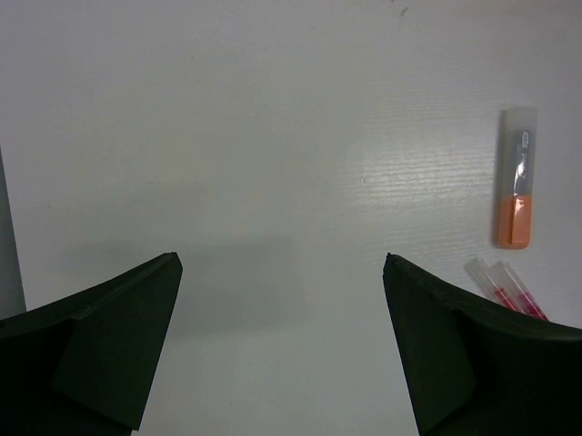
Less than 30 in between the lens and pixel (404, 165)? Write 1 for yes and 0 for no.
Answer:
1
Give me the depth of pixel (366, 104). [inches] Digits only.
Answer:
11.8
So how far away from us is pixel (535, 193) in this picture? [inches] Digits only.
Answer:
11.8
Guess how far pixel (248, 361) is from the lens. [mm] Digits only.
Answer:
312
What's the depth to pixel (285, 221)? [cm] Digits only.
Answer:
30.5
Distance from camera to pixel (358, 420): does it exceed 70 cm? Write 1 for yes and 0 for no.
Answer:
0
